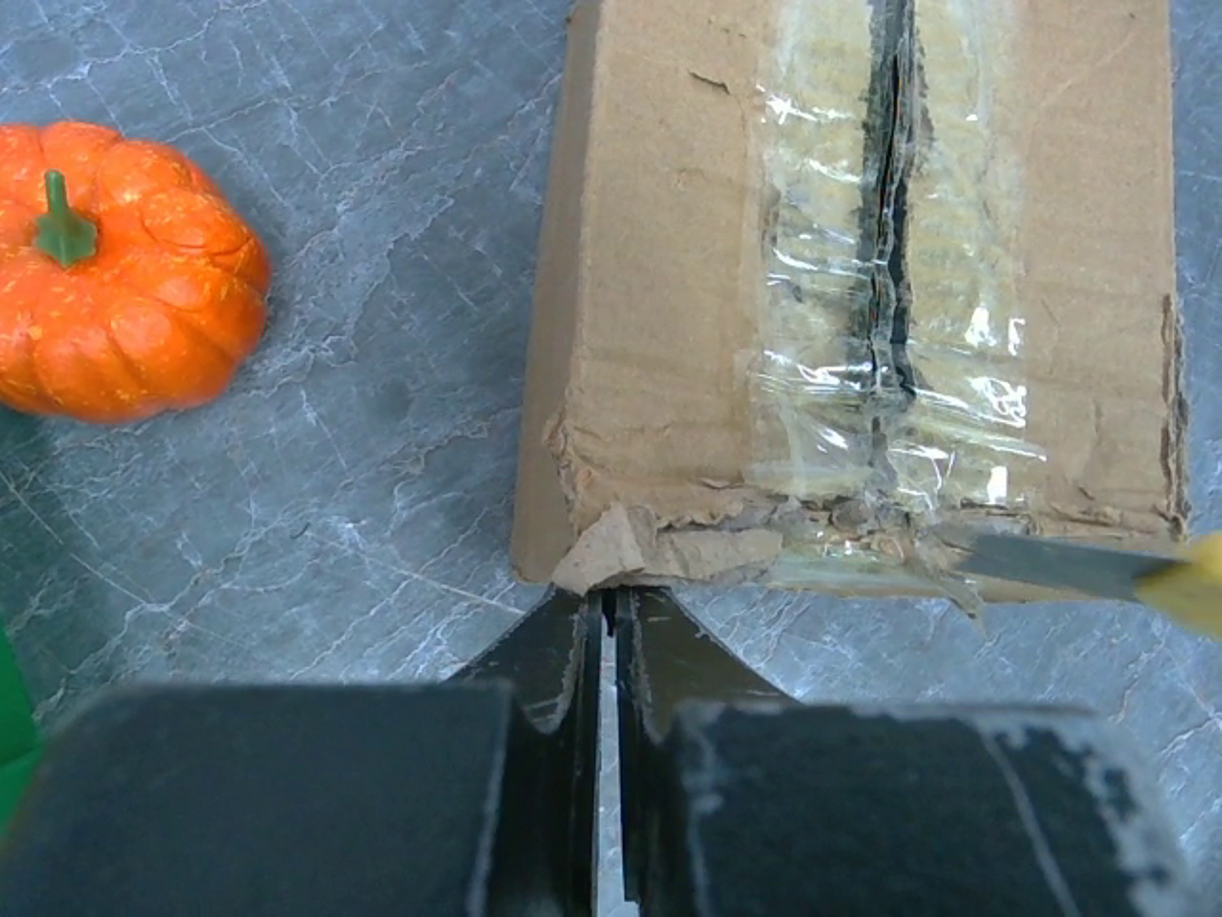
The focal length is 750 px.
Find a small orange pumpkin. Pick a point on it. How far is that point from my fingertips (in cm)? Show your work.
Where the fingertips would meet: pixel (611, 558), depth ~ 14.9 cm
Small orange pumpkin: pixel (115, 268), depth ~ 18.2 cm
Ahead = object depth - fingertip depth = 18.2 - 14.9 = 3.3 cm
Right of the fingertips ~ -12.3 cm
Down from the fingertips ~ -6.7 cm
Total distance = sqrt(ahead**2 + right**2 + down**2) = sqrt(3.3**2 + (-12.3)**2 + (-6.7)**2) = 14.4 cm
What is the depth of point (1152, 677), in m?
0.294
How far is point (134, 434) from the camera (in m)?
0.225
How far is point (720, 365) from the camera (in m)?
0.126
